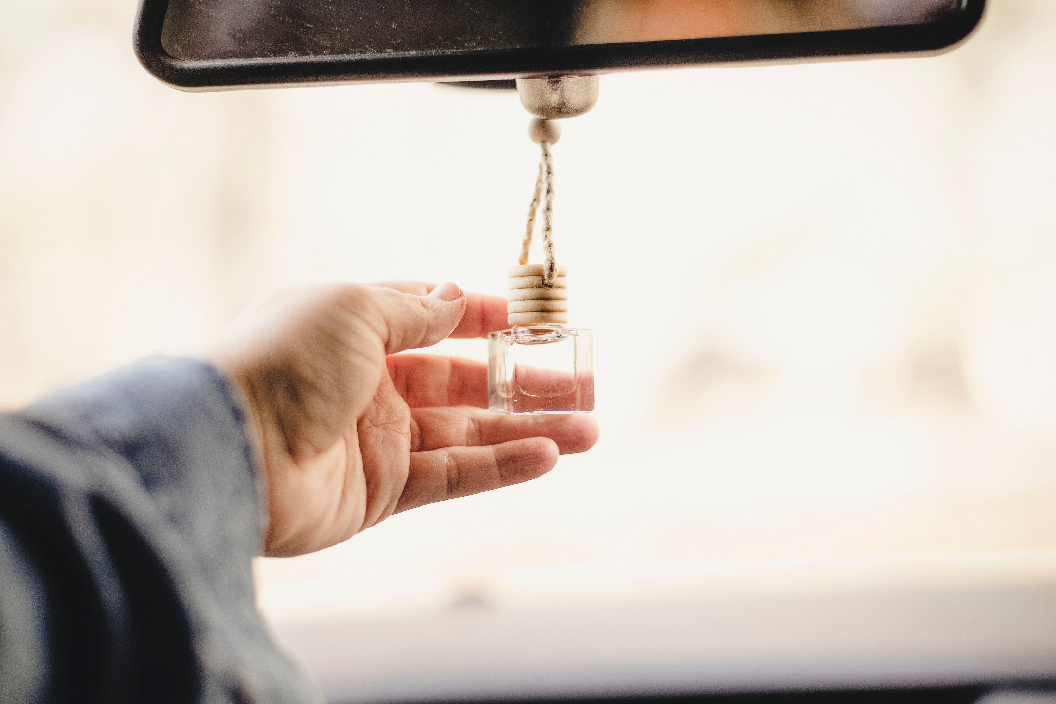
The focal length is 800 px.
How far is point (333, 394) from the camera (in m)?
0.236
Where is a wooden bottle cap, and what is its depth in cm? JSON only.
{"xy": [536, 297], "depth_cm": 23.1}
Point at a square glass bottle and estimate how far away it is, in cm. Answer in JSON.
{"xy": [541, 369], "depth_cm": 26.5}
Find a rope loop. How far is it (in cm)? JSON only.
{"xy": [547, 218], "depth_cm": 22.0}
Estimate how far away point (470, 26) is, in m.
0.173
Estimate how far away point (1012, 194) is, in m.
0.357
